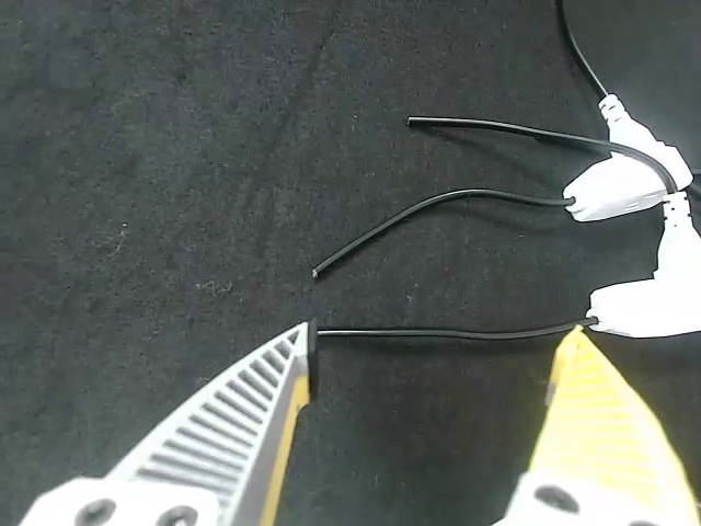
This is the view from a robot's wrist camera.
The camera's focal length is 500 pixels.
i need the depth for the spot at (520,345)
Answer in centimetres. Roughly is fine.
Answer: Looks like 21cm.
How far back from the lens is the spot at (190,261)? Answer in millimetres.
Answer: That's 198mm.
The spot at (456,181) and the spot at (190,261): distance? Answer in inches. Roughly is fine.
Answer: Roughly 5in in a straight line.
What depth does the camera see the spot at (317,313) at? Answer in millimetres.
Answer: It's about 202mm away.
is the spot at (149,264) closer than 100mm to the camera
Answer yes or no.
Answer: No.
